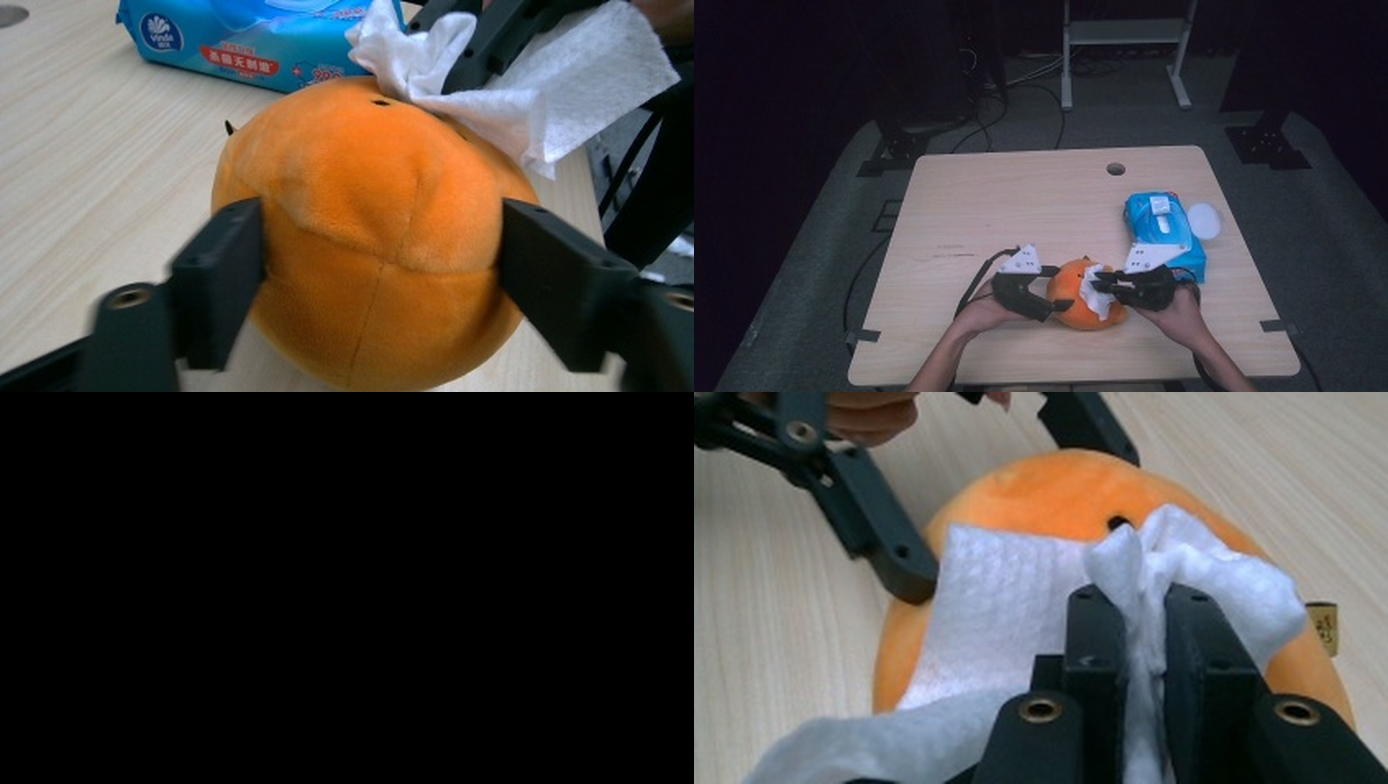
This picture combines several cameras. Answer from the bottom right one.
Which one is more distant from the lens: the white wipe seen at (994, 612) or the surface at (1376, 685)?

the surface at (1376, 685)

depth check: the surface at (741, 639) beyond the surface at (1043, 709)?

yes

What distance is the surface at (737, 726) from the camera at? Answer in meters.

0.213 m

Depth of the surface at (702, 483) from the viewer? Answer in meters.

0.311 m

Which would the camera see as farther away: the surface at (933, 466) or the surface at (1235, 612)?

the surface at (933, 466)

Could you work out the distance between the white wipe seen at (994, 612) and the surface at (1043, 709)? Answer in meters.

0.035 m

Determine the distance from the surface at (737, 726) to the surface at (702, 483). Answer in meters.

0.165 m

